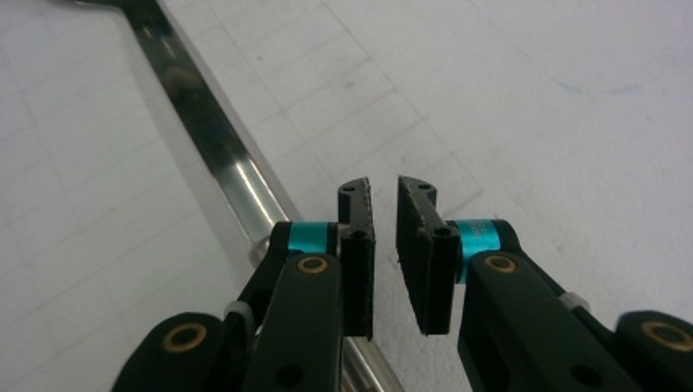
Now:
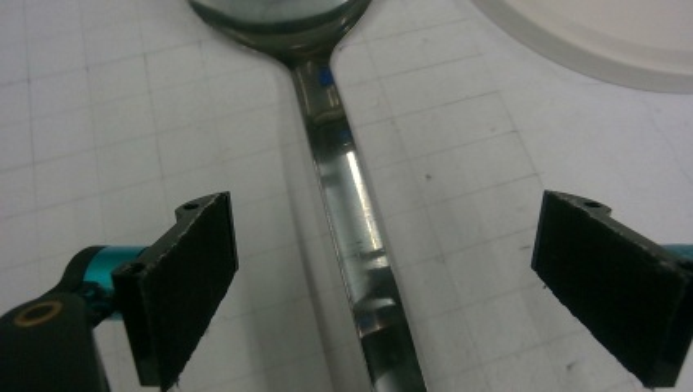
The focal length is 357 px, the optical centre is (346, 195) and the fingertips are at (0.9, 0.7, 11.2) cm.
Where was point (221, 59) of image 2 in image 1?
[64, 20]
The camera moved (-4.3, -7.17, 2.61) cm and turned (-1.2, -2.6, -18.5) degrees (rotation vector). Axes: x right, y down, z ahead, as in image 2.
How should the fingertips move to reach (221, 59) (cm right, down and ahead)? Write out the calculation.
Match in image 1: (64, 20)
Lens distortion: small
Without the rotation = (64, 20) rotated by (1.2, 2.6, 18.5) degrees = (155, -61)
Shift in y = -61 - 59 = -120 px
Pixels from centre = -61 - 195 = -256 px
Depth = (focal length · move down - pixels from centre · move ahead) / shift = (357 · (-7.17) - (-256) · 2.61) / (-120) = (-2559.69 - (-668.16)) / (-120) = -1891.53 / (-120) = 15.8 cm
Right of the camera = (x - centre x) · depth / focal length = (221 - 346) · 15.8 / 357 = -5.5 cm
Down from the camera = (y - centre y) · depth / focal length = (59 - 195) · 15.8 / 357 = -6.0 cm
From the fingertips = (right, down, depth) - fingertips = (-5.5, -6.0, 15.8) - (0.9, 0.7, 11.2) = (-6.4, -6.7, 4.6) cm
Between the fingers? no
